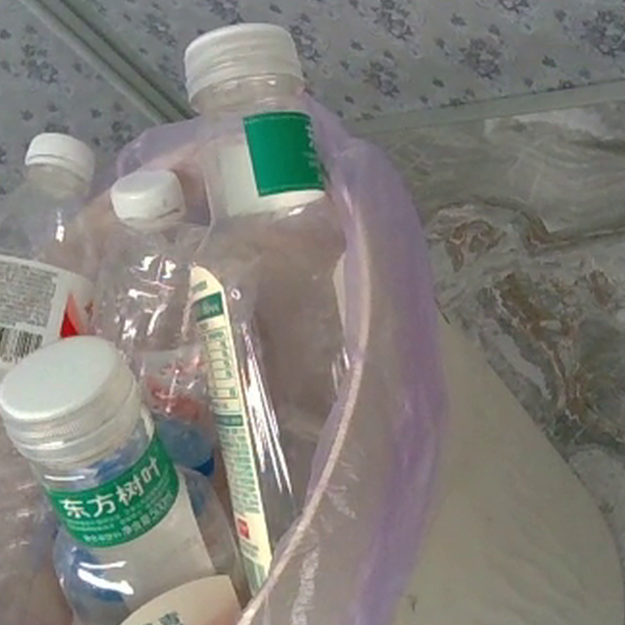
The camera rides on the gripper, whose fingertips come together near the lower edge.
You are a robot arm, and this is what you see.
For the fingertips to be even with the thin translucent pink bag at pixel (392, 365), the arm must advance 12 cm.
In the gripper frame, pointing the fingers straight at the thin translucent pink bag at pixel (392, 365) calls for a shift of 2 cm to the right and 3 cm down.
